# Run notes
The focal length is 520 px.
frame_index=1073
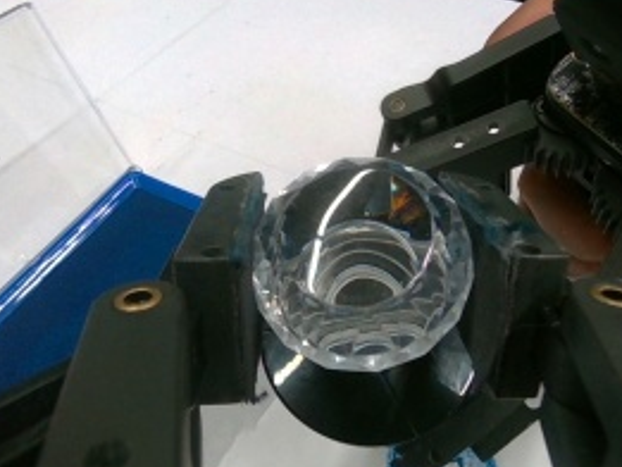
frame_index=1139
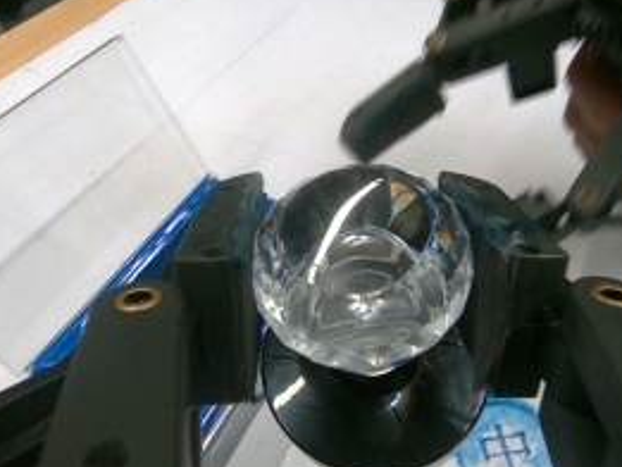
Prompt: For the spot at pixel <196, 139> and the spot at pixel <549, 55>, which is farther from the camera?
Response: spot at pixel <196, 139>

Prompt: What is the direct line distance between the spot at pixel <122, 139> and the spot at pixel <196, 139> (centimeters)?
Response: 8.8

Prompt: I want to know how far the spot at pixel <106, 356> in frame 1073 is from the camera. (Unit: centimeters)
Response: 6.6

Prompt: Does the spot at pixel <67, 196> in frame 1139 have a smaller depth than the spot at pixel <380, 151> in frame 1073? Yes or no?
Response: No

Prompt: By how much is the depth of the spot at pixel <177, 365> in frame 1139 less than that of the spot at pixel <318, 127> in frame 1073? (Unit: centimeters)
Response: 25.4

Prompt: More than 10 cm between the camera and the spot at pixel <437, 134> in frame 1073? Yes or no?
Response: Yes

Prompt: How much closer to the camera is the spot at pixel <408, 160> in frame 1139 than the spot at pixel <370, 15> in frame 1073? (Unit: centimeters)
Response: 10.0

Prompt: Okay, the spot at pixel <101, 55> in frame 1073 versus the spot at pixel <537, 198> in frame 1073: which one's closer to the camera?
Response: spot at pixel <537, 198> in frame 1073

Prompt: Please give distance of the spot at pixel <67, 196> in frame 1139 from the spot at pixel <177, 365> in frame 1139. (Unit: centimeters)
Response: 19.6

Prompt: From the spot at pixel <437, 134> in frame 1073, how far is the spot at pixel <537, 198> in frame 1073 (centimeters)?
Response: 4.6

